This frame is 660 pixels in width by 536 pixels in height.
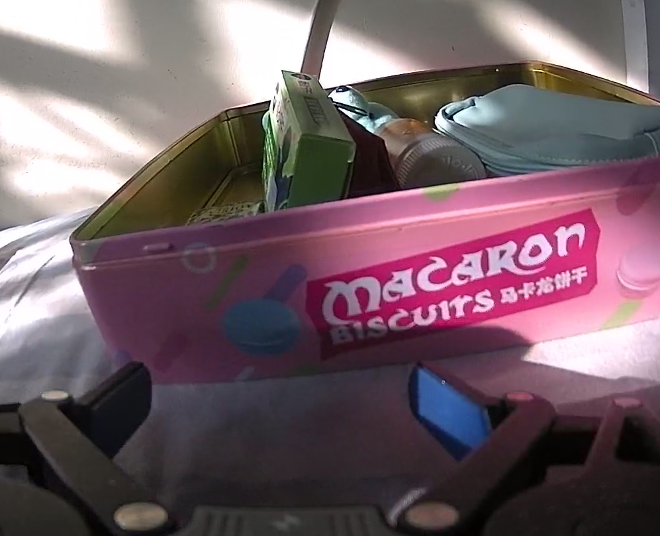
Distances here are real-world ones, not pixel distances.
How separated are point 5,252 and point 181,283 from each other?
1.189 feet

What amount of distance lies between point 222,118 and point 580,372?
37.1 cm

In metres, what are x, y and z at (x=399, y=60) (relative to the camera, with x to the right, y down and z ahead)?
(0.070, -0.200, 0.445)

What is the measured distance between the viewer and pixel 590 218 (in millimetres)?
156

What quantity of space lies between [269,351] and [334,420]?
3.8 centimetres

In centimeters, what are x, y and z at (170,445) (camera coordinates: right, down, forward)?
(-5.9, 6.7, 17.0)

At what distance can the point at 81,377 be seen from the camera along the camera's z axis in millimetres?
215

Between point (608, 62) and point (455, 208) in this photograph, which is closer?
point (455, 208)

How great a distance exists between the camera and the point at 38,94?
437mm

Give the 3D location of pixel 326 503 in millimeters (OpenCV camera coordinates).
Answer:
(0, 72, 139)

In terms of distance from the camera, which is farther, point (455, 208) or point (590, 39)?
point (590, 39)

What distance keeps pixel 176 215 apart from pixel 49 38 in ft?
0.972

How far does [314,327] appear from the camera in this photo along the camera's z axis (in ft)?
0.596

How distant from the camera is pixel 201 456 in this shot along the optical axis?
0.162 metres

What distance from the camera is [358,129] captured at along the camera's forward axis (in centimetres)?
25.1

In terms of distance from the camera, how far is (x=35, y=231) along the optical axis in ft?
1.515

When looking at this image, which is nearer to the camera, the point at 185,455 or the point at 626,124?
the point at 185,455

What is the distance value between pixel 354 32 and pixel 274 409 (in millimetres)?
376

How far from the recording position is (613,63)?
0.444m

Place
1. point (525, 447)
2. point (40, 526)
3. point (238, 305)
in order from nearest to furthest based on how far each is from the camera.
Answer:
1. point (40, 526)
2. point (525, 447)
3. point (238, 305)

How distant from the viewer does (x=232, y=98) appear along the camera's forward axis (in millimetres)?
458

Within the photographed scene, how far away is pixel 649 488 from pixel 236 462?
5.27 inches

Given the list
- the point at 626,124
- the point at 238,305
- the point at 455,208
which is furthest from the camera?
the point at 626,124
